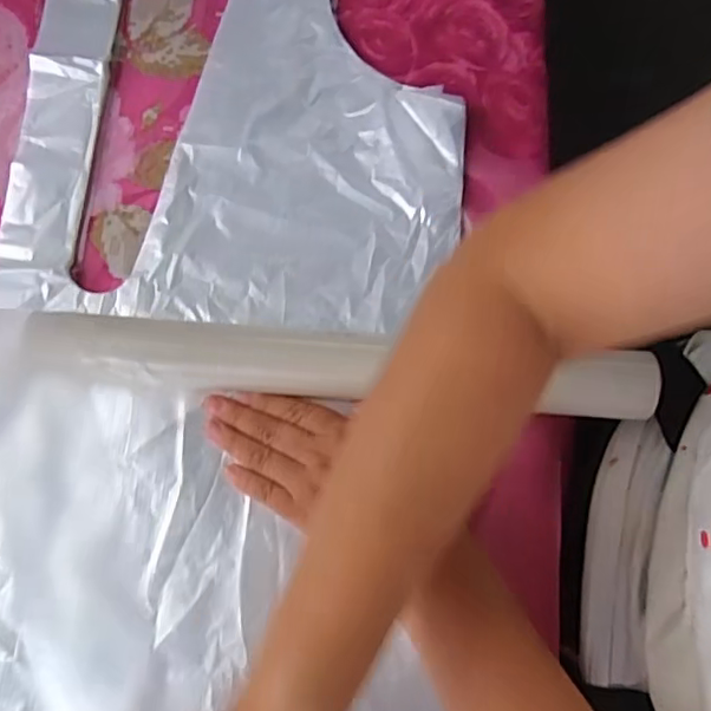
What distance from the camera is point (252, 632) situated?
35.2 cm

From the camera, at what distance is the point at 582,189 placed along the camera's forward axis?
244 mm

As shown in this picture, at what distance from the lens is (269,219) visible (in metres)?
0.433

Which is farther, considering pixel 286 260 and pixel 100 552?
pixel 286 260

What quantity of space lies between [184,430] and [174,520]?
0.175 ft

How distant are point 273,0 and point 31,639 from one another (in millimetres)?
450

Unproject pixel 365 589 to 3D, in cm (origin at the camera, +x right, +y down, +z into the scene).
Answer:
(0.3, 8.8, 24.7)

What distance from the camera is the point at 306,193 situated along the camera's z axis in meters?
0.438

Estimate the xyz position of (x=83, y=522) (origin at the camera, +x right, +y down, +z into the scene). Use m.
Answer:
(-0.159, 0.097, 0.371)

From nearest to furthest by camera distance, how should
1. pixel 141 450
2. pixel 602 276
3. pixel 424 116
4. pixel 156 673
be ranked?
pixel 602 276, pixel 156 673, pixel 141 450, pixel 424 116

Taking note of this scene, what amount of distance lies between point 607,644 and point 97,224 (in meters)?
0.408

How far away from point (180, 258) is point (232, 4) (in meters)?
0.199

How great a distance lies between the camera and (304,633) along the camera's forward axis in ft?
0.775

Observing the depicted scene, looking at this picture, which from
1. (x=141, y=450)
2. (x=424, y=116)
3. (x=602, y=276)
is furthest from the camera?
(x=424, y=116)

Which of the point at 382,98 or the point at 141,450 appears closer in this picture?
the point at 141,450

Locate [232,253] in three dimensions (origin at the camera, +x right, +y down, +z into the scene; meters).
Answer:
(-0.082, -0.066, 0.425)

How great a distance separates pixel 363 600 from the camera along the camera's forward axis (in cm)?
24.6

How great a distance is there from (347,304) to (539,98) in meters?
0.208

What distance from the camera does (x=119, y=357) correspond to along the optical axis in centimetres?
37.5

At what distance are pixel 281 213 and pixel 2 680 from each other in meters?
0.320

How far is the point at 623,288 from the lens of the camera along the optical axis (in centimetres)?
23.5

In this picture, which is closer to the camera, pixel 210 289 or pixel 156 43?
pixel 210 289

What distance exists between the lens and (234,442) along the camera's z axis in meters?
0.385
